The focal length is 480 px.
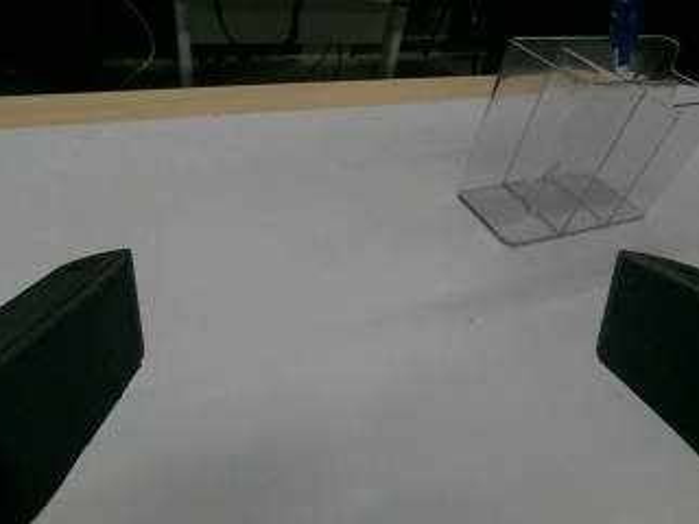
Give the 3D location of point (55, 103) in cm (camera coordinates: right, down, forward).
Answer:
(-23.9, -12.9, 37.8)

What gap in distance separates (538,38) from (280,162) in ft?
0.57

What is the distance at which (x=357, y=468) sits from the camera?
17.8 cm

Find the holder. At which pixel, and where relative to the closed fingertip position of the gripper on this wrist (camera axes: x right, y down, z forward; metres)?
[586, 151], offset (0.126, -0.070, 0.155)

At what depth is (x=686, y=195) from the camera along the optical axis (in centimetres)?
37.5

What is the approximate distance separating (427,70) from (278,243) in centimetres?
188.6

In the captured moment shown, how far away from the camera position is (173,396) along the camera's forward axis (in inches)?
7.39

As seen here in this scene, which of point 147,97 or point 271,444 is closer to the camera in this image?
point 271,444

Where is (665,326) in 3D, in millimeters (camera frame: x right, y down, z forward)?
(57, 12, 87)

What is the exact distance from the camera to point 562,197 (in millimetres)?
287

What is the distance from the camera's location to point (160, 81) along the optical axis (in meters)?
1.64

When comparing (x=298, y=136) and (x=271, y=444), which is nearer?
(x=271, y=444)

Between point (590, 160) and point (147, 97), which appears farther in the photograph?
point (147, 97)

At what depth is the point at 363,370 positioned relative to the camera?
0.691 feet

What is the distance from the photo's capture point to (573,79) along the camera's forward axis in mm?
246

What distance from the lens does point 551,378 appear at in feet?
0.73

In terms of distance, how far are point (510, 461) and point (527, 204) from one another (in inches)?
6.38

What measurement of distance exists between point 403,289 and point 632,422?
11.9 centimetres
